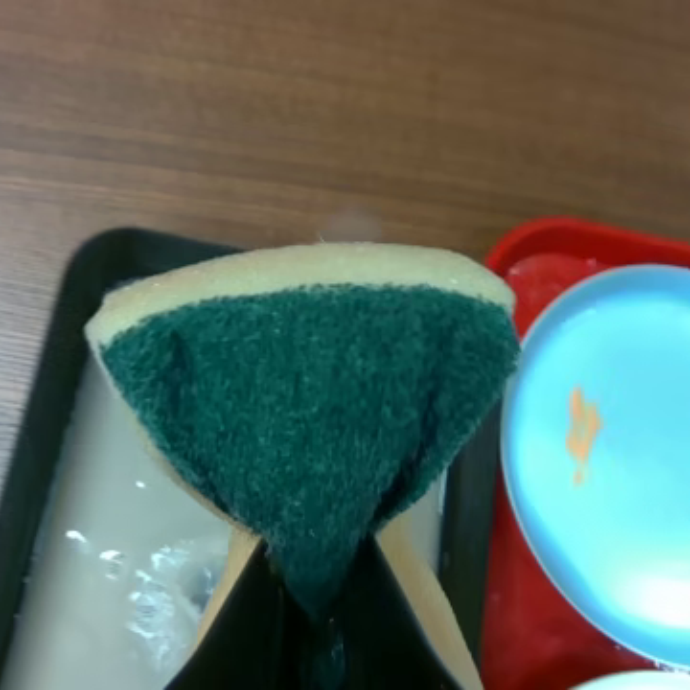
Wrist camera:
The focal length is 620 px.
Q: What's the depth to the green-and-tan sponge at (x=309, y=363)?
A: 7.3 centimeters
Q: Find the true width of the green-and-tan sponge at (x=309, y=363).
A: 4.1 centimeters
